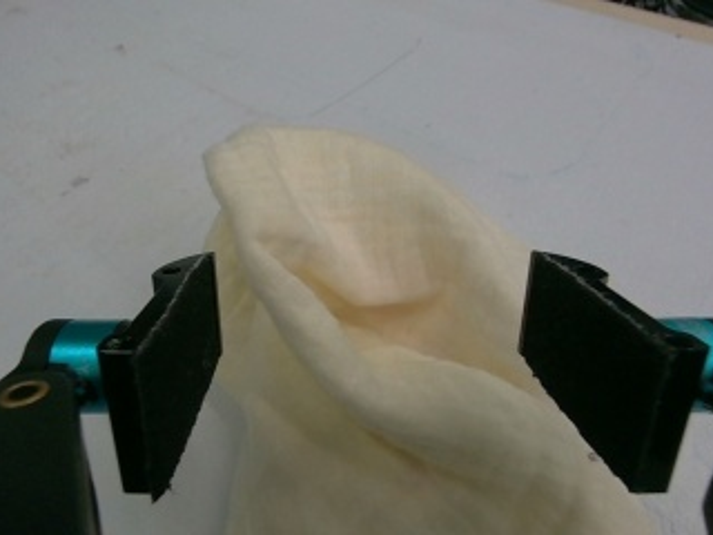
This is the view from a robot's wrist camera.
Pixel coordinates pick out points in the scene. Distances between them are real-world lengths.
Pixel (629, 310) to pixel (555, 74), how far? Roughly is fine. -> 264 millimeters
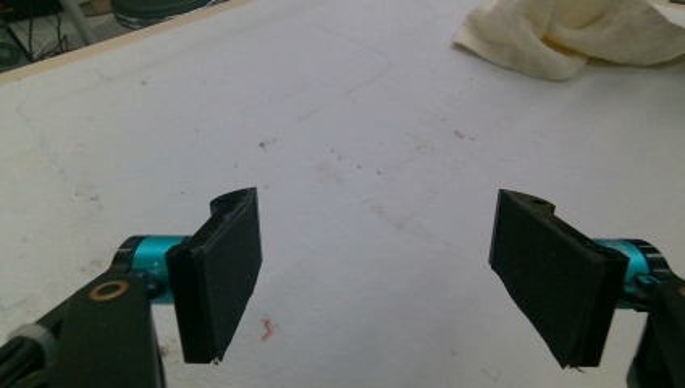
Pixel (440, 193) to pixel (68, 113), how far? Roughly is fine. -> 308 millimeters
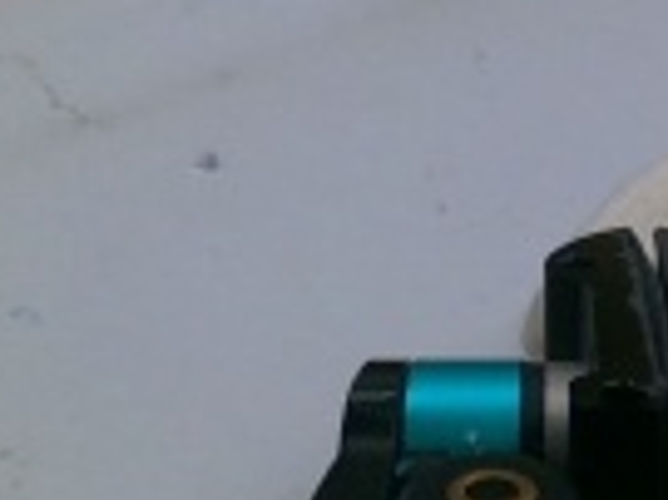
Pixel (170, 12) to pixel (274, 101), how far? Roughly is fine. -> 49 millimeters
